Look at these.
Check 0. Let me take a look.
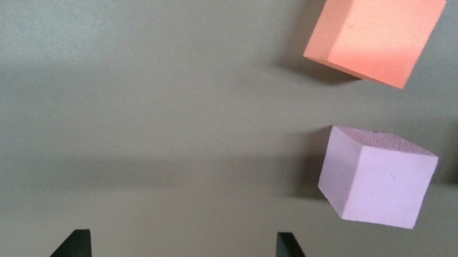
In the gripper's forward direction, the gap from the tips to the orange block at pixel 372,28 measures 0.06 meters.
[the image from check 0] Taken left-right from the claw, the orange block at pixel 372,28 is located 0.12 meters right.
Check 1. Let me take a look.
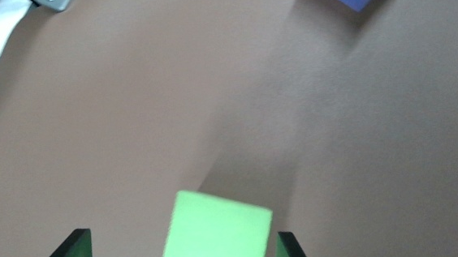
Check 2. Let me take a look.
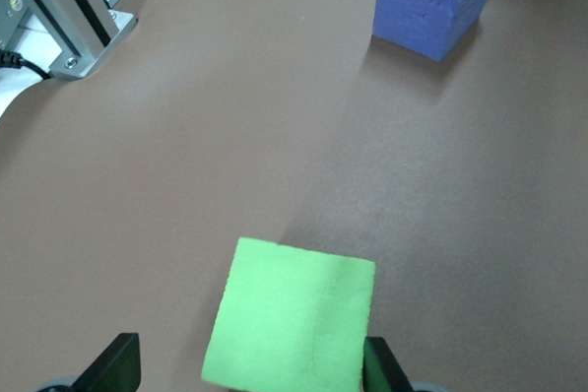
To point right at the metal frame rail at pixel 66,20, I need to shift 0.15 meters left and 0.20 meters up.
